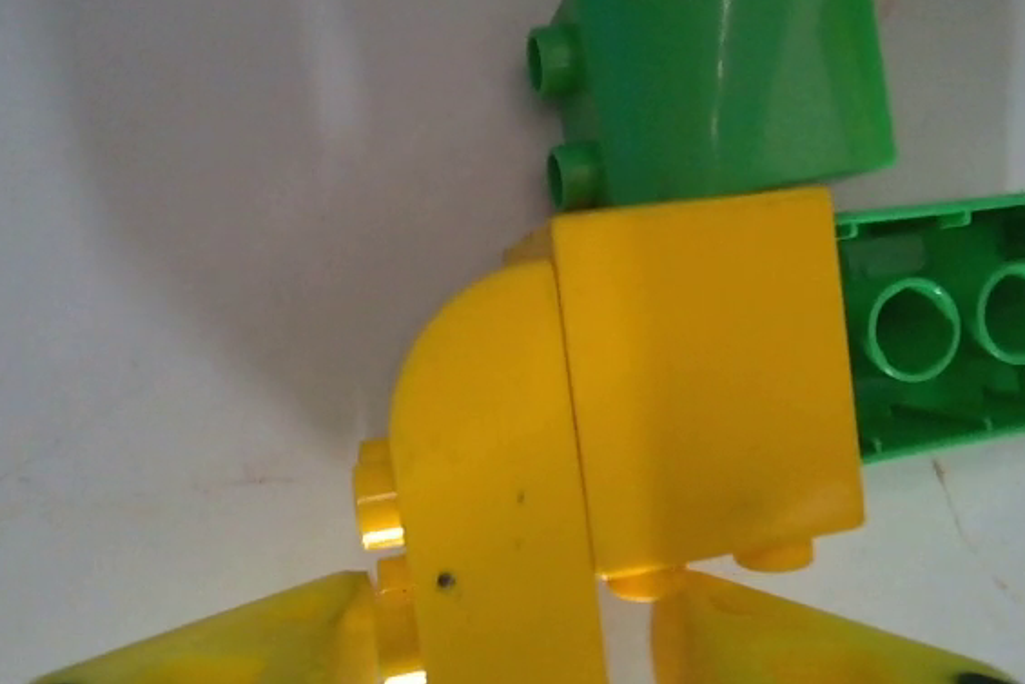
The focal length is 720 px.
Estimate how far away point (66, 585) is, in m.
0.095
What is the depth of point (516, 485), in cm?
7.2
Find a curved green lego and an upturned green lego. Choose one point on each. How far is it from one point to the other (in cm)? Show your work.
Curved green lego: at (737, 53), depth ~ 7.8 cm
Upturned green lego: at (964, 325), depth ~ 9.1 cm
Offset in the image plane ~ 4.5 cm
Depth offset = 9.1 - 7.8 = 1.3 cm
Distance = sqrt(offset in the image plane**2 + depth offset**2) = sqrt(4.5**2 + 1.3**2) = 4.7 cm
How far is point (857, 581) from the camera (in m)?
0.113
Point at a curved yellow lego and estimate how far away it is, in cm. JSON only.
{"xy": [483, 452], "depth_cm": 7.1}
